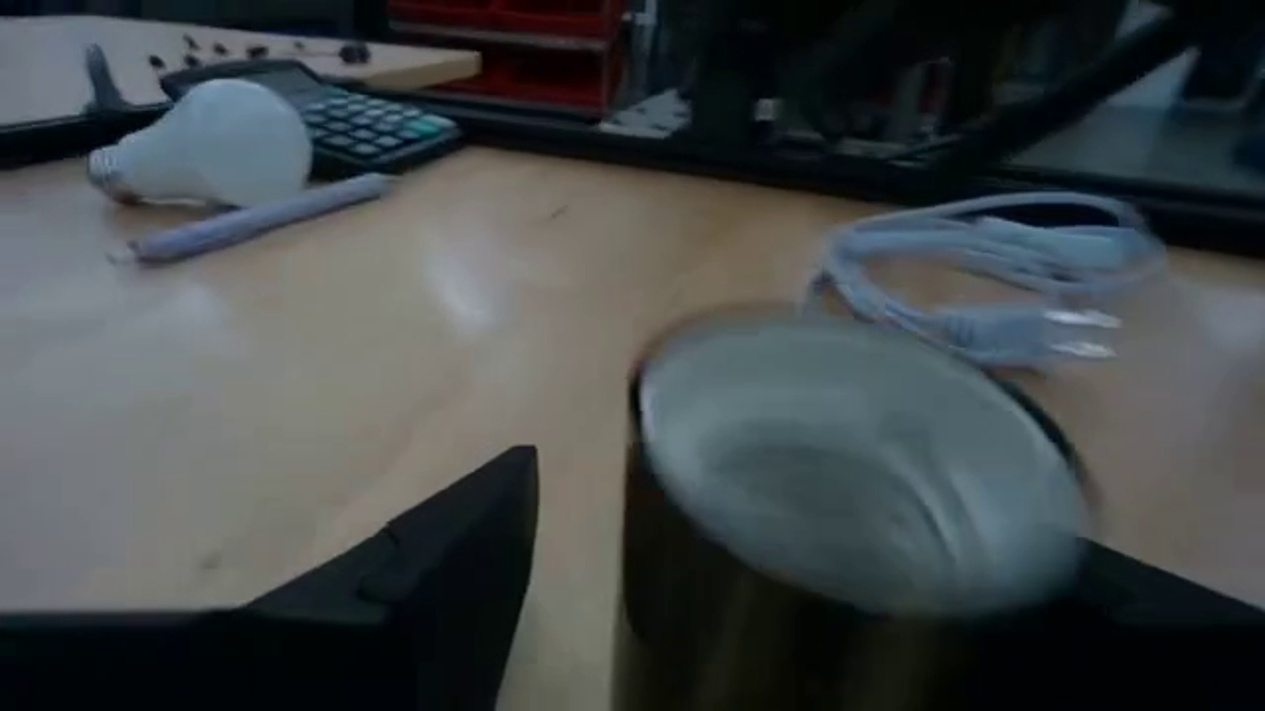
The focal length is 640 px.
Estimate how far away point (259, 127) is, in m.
0.315
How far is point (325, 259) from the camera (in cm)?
28.4
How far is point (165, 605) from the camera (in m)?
0.128
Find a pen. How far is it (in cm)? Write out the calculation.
Location: (248, 220)
Edges: (122, 260), (395, 181)
Size in pixels = sqrt((395 - 122)^2 + (260 - 181)^2) = 284 px
True size: about 14.3 cm
Depth = focal length * true size / size in pixels = 640 * 14.3 / 284 = 32.2 cm
